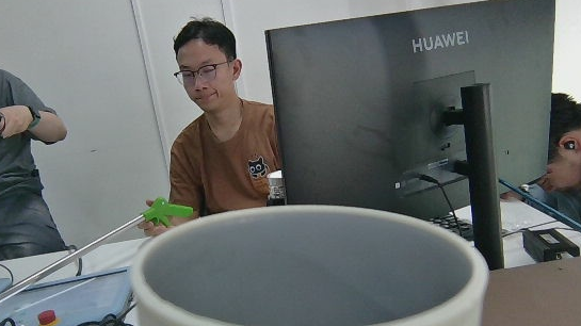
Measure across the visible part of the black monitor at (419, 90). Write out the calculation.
Real size ≈ 31.2 cm
Edge pixels: (409, 12), (436, 215)
Apparent size = sqrt((436 - 409)^2 + (215 - 12)^2) = 205 px
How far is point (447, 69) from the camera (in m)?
0.724
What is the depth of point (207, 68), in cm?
147.3
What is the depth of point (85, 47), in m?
2.394
